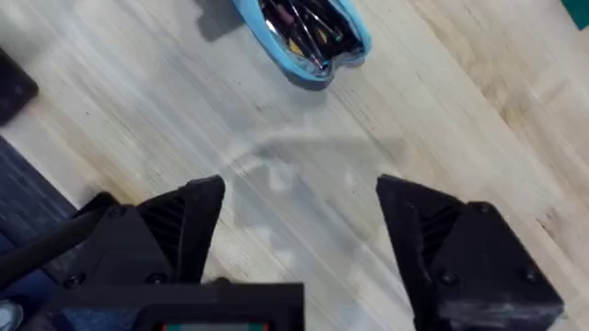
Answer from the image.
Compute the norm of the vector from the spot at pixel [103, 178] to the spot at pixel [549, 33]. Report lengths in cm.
Approximately 55.5 cm.
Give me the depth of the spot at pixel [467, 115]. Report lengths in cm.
I'd estimate 40.6 cm.
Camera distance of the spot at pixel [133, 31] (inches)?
Maybe 14.9 in.
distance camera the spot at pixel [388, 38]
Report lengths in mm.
That's 391 mm.
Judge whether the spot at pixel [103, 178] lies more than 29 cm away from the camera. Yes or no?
yes
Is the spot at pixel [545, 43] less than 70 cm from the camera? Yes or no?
yes
